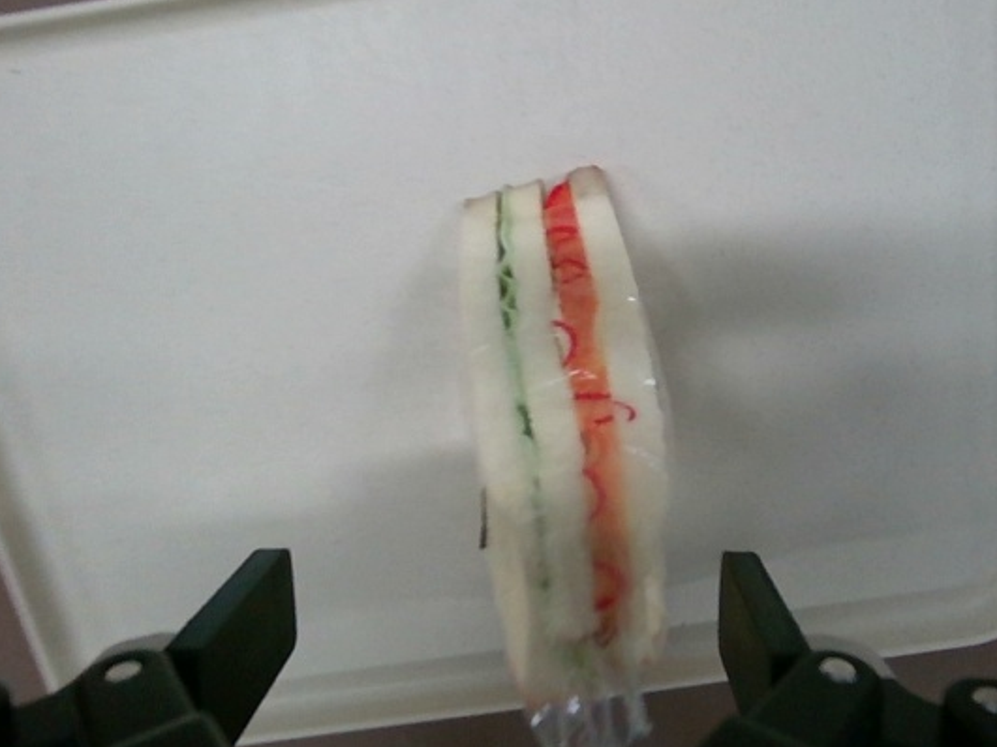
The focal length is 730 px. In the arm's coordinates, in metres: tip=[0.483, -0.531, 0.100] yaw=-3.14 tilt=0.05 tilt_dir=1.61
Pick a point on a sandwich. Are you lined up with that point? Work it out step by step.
Sandwich: at (566, 470)
Spot straight below the gripper: (515, 533)
Gap right in the picture ≈ 0.012 m
Gap up in the picture ≈ 0.013 m
Picture right, in the arm's axes = (cos(yaw), sin(yaw)) = (cos(-3.14), sin(-3.14)) = (-1.000, -0.002)
Picture up, in the arm's axes = (-sin(yaw), cos(yaw)) = (0.002, -1.000)
Move = gap right · picture right + gap up · picture up = 0.012 · (-1.000, -0.002) + 0.013 · (0.002, -1.000) = (-0.012, -0.013) m
Target = tip + move = (0.483, -0.531) + (-0.012, -0.013) = (0.471, -0.544) m
Distance to move = √((-0.012)² + (-0.013)²) = 0.018 m
Lined up (within 0.02 m)? 0.018 < 0.02, so yes
